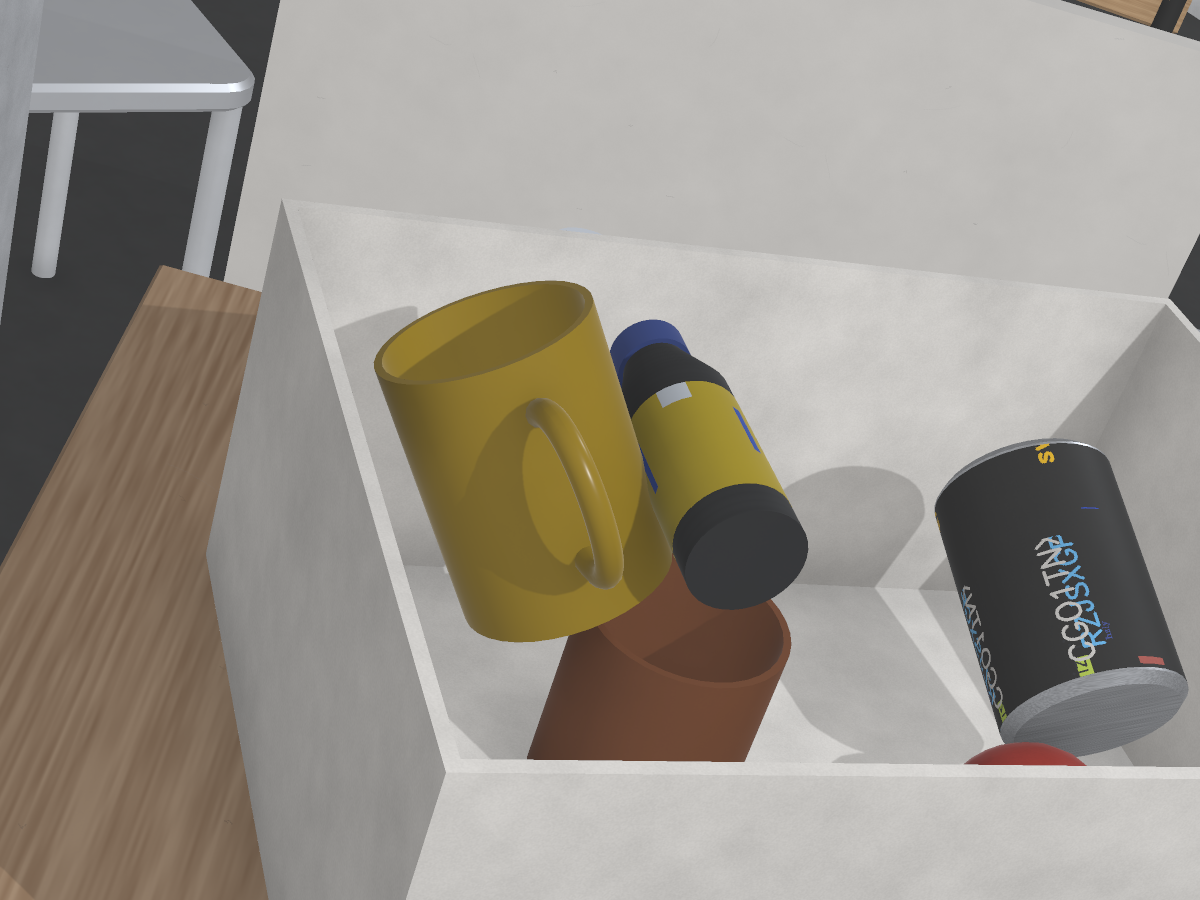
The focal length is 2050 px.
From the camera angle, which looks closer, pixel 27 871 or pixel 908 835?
pixel 908 835

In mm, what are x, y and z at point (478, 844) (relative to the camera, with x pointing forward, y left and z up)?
(554, 33, -106)

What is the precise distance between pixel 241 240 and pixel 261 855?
0.771 m

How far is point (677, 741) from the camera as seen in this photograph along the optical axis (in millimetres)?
739

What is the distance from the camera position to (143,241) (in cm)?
259.4

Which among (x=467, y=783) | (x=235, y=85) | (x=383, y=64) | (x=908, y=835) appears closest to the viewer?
(x=467, y=783)

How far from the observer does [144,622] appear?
0.808 meters

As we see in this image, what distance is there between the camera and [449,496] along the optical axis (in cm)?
71.1

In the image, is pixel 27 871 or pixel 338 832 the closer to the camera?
pixel 338 832

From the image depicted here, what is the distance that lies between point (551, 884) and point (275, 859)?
0.540 ft

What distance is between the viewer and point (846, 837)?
0.594 m

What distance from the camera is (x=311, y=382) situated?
27.59 inches

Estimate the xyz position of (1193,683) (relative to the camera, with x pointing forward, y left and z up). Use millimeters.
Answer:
(870, -251, -99)

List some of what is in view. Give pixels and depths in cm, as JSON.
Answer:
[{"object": "can", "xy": [1059, 598], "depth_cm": 78.3}, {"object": "bottle", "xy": [706, 473], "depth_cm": 71.1}]

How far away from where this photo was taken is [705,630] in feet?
2.633

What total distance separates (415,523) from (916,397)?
0.225 metres

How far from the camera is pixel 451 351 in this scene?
29.79 inches

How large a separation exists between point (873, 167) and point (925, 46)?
9.0cm
